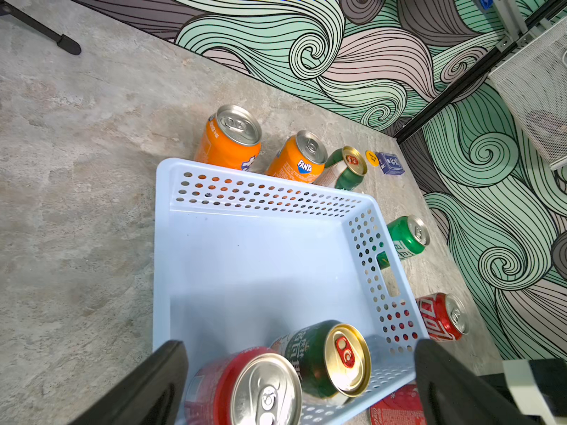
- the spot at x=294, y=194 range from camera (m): 0.346
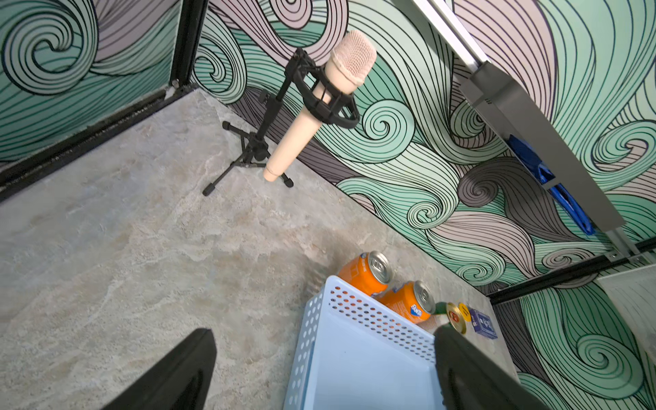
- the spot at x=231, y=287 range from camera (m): 0.328
